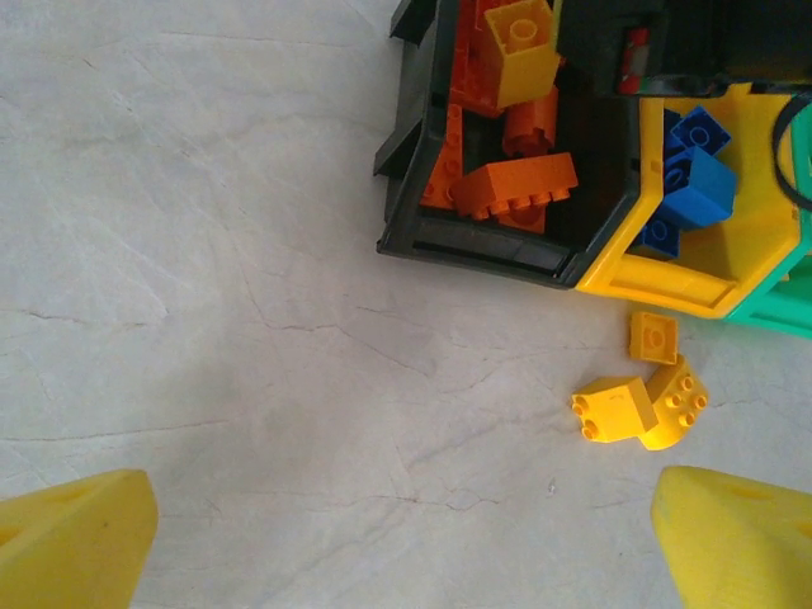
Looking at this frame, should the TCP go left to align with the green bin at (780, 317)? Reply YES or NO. NO.
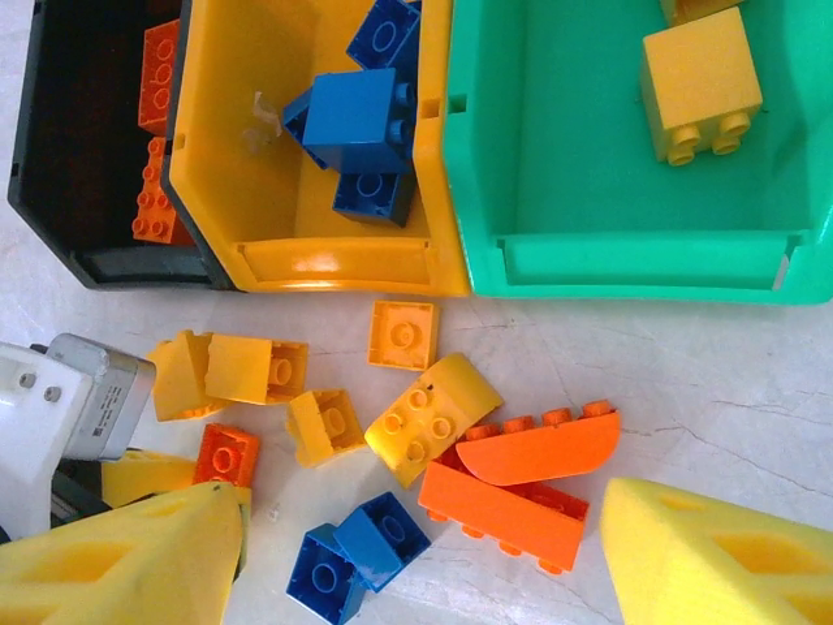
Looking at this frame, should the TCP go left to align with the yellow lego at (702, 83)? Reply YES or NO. NO.
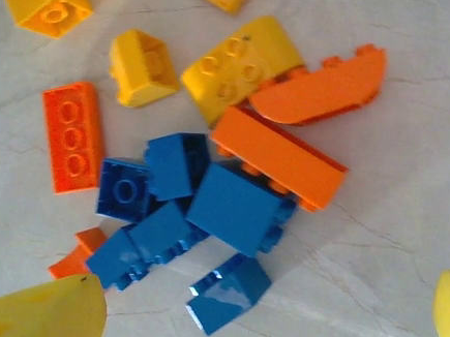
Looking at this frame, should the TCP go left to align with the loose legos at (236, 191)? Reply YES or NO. YES.
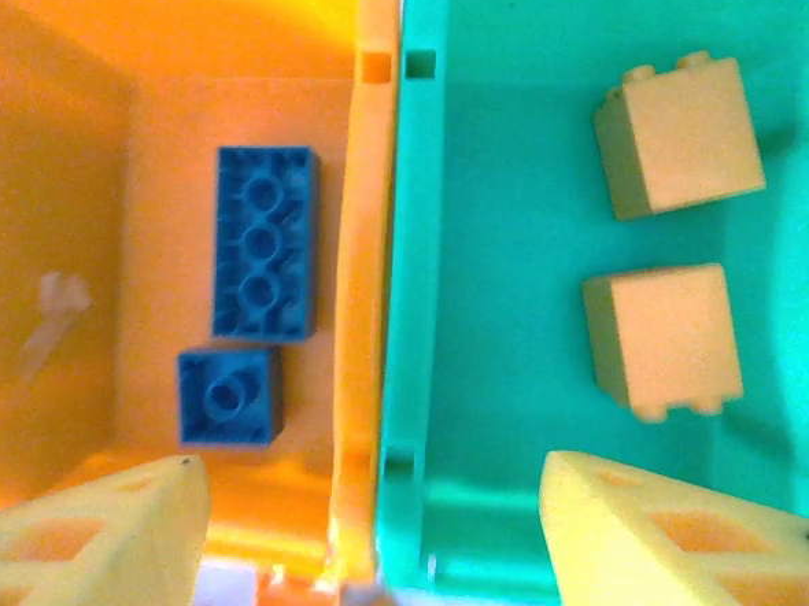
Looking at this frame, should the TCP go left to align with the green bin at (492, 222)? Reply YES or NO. NO.
